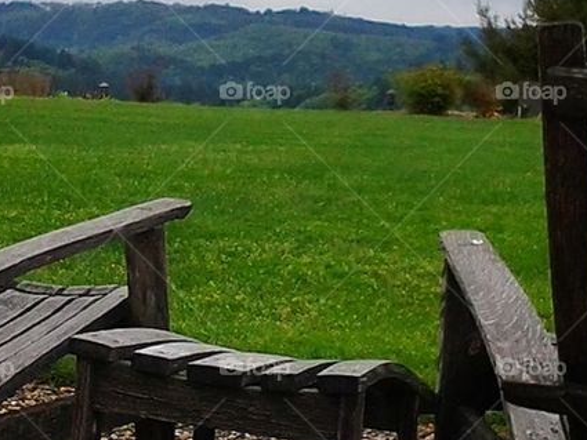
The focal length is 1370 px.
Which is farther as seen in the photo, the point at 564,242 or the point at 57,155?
the point at 57,155

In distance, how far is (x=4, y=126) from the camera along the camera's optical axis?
1491 centimetres

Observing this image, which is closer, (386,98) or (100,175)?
(100,175)

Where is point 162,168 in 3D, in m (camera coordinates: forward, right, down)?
(11.43, -1.10, -0.43)

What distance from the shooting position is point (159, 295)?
4.04 m

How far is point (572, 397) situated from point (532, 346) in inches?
9.1

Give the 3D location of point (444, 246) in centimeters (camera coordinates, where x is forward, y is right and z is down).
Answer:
(399, 43, 8)

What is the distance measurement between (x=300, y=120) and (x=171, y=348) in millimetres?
15127

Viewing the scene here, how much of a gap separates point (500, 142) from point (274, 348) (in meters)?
11.5

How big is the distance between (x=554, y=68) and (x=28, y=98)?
57.2ft

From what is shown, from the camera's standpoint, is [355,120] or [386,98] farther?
[386,98]

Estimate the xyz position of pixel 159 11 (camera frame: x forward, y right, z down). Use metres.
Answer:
(18.82, -1.85, -2.88)

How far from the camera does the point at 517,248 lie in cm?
803

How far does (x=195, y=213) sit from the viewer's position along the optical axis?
9123mm

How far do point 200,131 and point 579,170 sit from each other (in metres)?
13.1

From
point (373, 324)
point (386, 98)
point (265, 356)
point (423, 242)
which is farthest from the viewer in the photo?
point (386, 98)

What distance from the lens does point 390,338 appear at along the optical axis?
18.7 ft

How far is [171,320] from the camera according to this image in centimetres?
605

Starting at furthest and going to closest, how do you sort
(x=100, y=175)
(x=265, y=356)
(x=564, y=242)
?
1. (x=100, y=175)
2. (x=265, y=356)
3. (x=564, y=242)

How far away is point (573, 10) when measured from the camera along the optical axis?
28.1m

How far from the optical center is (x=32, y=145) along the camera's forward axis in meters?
12.8

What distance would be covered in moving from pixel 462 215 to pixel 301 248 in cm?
185

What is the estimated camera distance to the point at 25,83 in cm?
1957
